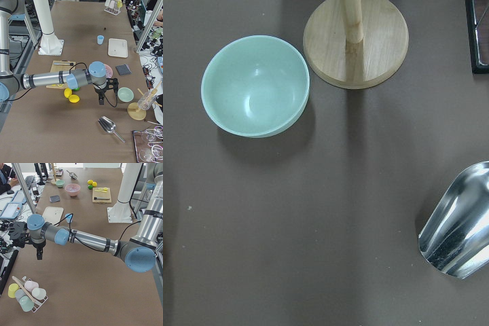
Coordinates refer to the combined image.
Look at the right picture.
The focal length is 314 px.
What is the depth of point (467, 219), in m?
0.37
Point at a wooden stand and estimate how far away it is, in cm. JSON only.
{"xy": [355, 40], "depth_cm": 43.2}
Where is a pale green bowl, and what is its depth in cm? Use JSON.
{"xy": [255, 85], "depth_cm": 42.9}
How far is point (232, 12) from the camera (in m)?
0.47
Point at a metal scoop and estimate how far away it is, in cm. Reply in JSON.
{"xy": [479, 216], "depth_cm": 37.0}
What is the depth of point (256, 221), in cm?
40.5
